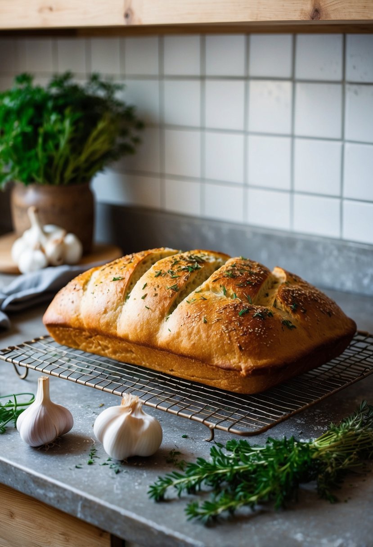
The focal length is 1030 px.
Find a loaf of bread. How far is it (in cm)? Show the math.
Pixel: (200, 318)
Edge pixels: (52, 303), (352, 334)
Size in pixels = √((352 - 52)² + (334 - 303)²) = 302 px
True size ≈ 29.5 cm
Distance from the camera = focal length · true size / size in pixels = 1030 · 29.5 / 302 = 100.6 cm
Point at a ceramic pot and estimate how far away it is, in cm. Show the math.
Pixel: (55, 208)
Edge pixels: (10, 199), (93, 217)
Size in pixels = √((93 - 10)² + (217 - 199)²) = 85 px
True size ≈ 11.3 cm
Distance from the camera = focal length · true size / size in pixels = 1030 · 11.3 / 85 = 136.9 cm
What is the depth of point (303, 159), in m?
1.267
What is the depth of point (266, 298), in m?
1.023
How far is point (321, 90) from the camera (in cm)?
123.1
